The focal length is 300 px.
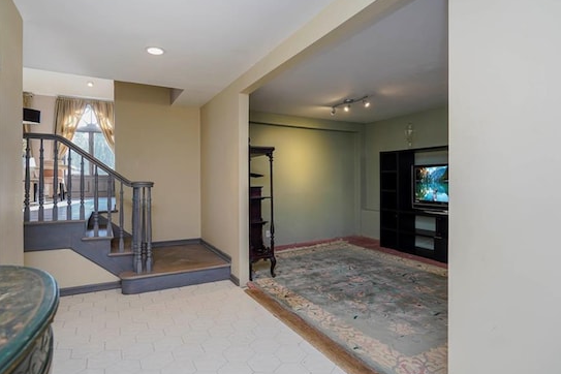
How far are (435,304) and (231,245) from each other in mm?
2262

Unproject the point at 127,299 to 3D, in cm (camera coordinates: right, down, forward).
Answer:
(-161, 117, 313)

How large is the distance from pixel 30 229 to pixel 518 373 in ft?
12.6

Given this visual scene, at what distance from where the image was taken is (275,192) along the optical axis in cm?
540

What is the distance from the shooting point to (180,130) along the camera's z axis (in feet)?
15.5

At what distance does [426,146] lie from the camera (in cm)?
525

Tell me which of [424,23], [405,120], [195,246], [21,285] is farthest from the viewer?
[405,120]

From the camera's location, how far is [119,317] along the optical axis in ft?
8.89

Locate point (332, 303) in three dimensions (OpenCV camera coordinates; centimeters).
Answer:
(51, 115, 310)

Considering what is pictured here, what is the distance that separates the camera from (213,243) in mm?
4395

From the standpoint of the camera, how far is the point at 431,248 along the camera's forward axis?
5159mm

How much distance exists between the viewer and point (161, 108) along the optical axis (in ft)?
15.0

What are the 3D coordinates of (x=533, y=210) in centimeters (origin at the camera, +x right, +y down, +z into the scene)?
(91, 8, 115)

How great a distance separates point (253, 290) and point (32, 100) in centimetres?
699

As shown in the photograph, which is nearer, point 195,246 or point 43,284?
point 43,284

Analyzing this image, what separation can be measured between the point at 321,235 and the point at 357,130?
2242 millimetres

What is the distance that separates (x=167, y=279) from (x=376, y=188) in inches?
171

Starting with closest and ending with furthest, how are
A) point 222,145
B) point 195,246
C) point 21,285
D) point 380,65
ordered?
point 21,285 < point 380,65 < point 222,145 < point 195,246

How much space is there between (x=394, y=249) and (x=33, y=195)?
6.67 m

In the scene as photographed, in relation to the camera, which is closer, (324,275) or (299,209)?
(324,275)

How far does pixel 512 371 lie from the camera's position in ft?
4.05

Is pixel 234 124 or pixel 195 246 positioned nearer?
pixel 234 124

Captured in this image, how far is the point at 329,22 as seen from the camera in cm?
203
